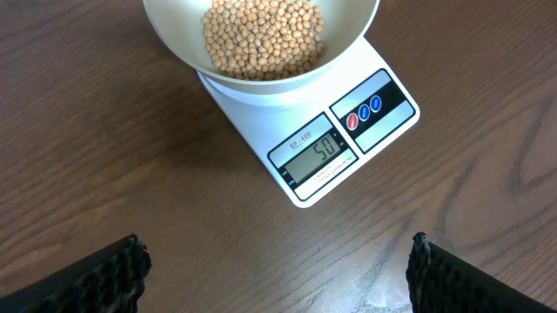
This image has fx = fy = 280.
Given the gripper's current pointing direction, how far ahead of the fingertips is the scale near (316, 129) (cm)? About 17.4 cm along the axis.
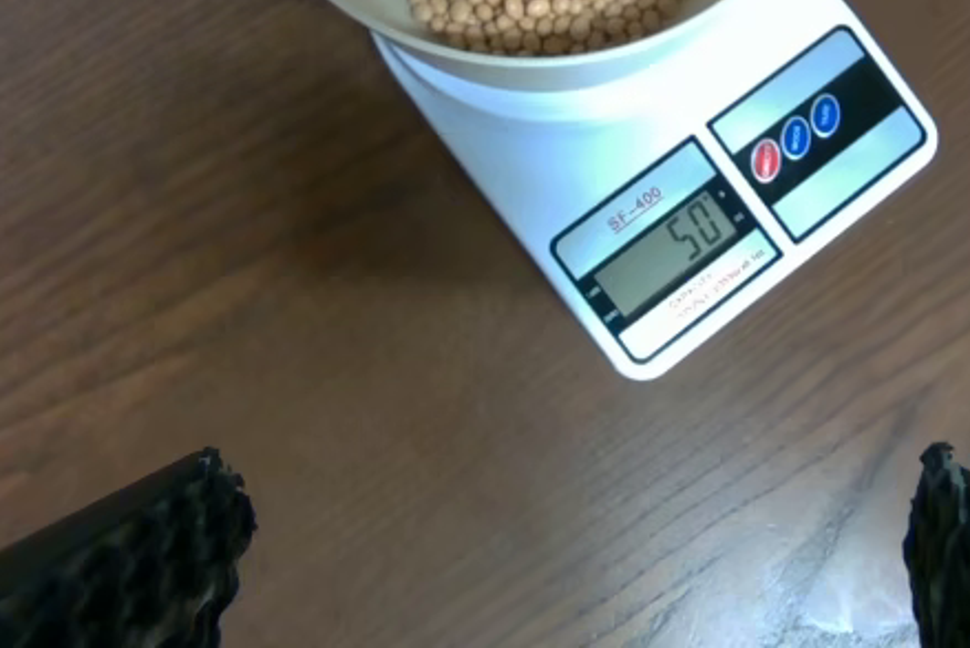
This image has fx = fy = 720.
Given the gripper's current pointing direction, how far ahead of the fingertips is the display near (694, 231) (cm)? About 16.5 cm along the axis.
